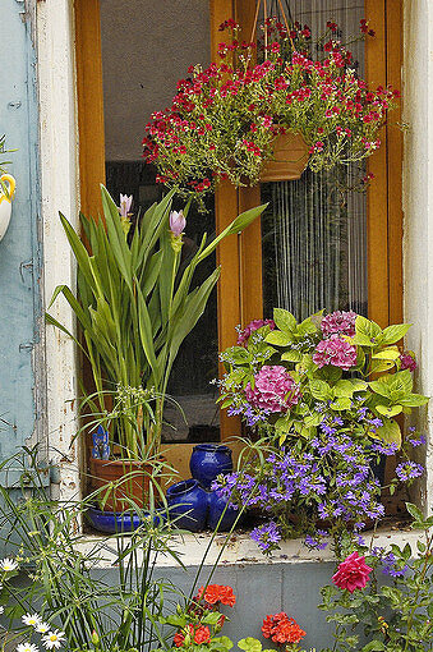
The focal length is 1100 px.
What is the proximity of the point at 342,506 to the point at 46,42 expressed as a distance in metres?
1.60

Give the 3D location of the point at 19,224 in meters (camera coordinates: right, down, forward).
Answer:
(-0.56, -0.29, 3.23)

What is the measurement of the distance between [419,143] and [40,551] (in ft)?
5.67

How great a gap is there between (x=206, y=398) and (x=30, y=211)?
2.98 ft

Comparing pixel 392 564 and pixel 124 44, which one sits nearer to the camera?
pixel 392 564

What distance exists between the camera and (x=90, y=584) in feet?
9.37

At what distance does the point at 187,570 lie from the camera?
325 centimetres

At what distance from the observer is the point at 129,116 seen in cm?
372

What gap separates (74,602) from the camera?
2705mm

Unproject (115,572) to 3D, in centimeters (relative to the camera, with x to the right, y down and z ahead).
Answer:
(-30, 72, 320)

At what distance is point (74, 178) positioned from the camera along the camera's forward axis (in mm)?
3562

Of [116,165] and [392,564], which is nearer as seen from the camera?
[392,564]

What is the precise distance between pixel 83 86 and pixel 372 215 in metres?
1.04

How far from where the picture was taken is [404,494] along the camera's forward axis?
11.7ft

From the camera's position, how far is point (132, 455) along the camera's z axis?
10.7ft

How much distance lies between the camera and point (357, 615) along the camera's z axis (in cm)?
310

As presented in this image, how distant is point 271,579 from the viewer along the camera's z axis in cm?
324

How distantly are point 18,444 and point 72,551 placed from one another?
46cm

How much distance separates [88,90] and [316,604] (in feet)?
5.92

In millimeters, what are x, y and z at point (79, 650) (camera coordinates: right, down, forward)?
(-347, 820, 2746)
